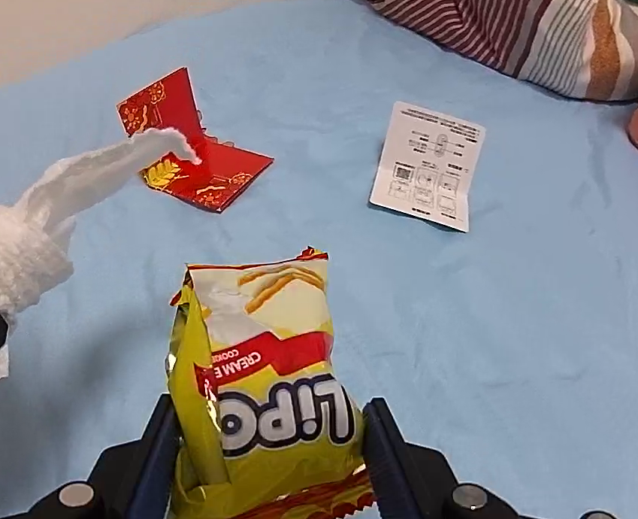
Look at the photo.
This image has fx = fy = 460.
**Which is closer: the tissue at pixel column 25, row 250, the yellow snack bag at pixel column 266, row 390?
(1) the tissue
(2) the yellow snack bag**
2

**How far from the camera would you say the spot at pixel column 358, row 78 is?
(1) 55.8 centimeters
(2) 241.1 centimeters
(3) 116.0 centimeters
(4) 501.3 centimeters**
1

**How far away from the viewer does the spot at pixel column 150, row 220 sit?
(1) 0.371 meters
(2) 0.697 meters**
1

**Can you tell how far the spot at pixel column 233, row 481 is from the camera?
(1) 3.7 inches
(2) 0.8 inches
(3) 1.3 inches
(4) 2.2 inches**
1

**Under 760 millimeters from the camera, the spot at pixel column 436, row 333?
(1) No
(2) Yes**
2

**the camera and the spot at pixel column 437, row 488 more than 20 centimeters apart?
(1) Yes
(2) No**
2

